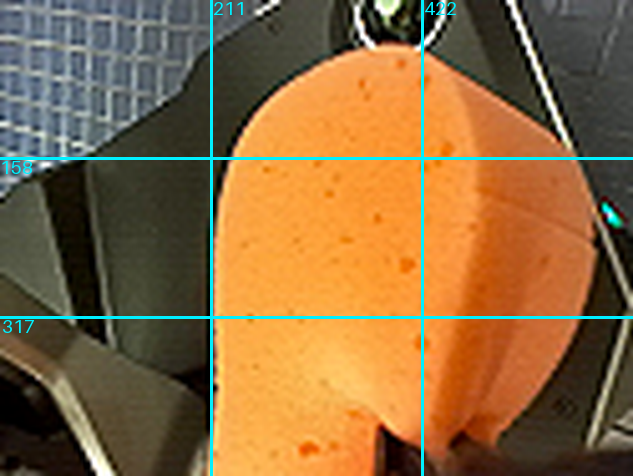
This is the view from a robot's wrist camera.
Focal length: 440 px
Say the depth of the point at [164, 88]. About 680 mm.
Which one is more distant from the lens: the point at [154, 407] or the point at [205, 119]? Probably the point at [205, 119].
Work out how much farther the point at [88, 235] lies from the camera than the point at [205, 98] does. 112 mm more distance.
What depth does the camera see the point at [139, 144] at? 431 mm.
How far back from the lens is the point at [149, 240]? Looks like 415 mm.
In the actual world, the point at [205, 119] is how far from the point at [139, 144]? I get 127 mm.
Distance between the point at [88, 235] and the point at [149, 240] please My estimate is 79 mm.
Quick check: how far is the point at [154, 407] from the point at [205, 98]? roughly 218 mm
